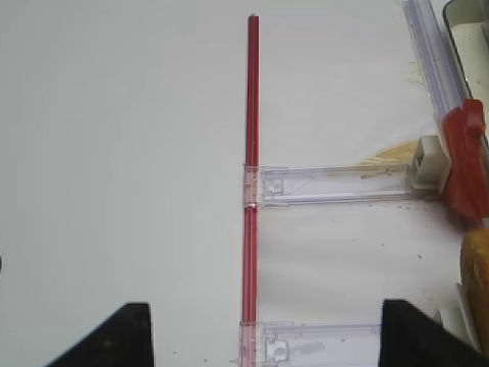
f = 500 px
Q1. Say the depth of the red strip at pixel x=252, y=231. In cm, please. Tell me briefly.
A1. Roughly 38.5 centimetres.

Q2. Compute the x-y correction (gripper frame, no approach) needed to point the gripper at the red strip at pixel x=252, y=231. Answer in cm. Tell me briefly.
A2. Go 0.7 centimetres to the left and 7.8 centimetres down.

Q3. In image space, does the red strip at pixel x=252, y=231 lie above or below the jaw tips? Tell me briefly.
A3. The red strip at pixel x=252, y=231 appears above the jaw tips in the frame.

